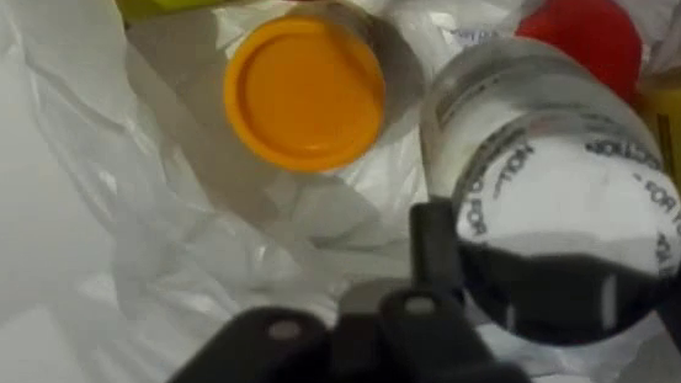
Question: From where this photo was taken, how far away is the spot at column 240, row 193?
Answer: ~11.4 inches

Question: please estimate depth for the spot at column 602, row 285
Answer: ~5.9 inches

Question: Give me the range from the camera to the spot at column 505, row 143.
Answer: ~6.1 inches

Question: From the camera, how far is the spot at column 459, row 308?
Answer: ~5.0 inches

